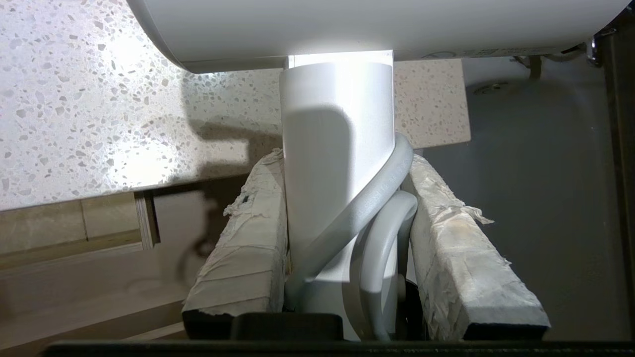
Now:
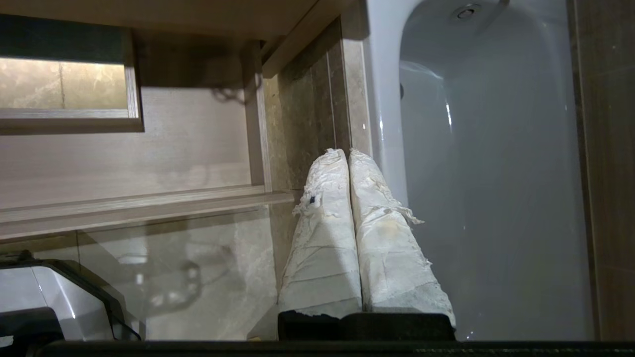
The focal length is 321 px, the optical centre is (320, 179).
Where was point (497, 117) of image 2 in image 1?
[527, 179]
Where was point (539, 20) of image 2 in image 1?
[572, 85]
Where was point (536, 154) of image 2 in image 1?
[571, 221]
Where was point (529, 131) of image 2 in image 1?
[562, 195]
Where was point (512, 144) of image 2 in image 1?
[544, 208]
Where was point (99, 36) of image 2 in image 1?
hidden
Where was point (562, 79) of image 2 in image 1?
[600, 143]
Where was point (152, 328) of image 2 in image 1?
out of view
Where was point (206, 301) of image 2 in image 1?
out of view
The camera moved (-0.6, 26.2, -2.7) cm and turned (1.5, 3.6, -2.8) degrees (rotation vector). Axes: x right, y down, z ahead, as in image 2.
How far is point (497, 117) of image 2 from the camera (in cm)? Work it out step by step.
Same point in image 1: (527, 179)
Lens distortion: small
Without the rotation = (527, 179) rotated by (-1.5, -3.6, 2.8) degrees = (499, 197)
Parallax in y = 197 − 117 = 80 px
Pixels from centre = 197 − 179 = 18 px
Depth = (focal length × move down − pixels from centre × move ahead) / parallax = (321 × 26.2 − 18 × (-2.7)) / 80 = (8410.2 − (-48.6)) / 80 = 8458.8 / 80 = 105.7 cm
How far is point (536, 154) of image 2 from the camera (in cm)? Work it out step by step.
Same point in image 1: (571, 221)
Lens distortion: small
Without the rotation = (571, 221) rotated by (-1.5, -3.6, 2.8) degrees = (539, 239)
Parallax in y = 239 − 154 = 85 px
Pixels from centre = 239 − 179 = 60 px
Depth = (focal length × move down − pixels from centre × move ahead) / parallax = (321 × 26.2 − 60 × (-2.7)) / 85 = (8410.2 − (-162)) / 85 = 8572.2 / 85 = 100.8 cm
